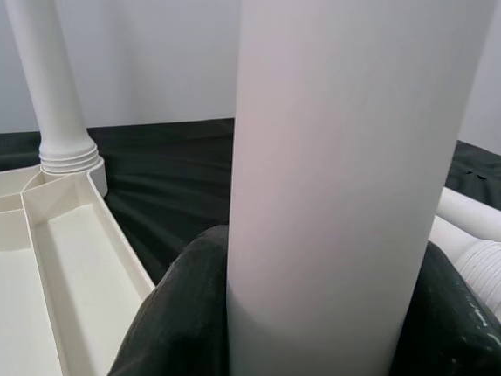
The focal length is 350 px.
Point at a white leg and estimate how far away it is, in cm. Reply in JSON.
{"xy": [354, 87], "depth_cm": 4.9}
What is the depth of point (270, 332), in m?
0.060
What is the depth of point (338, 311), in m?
0.056
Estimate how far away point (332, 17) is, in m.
0.048
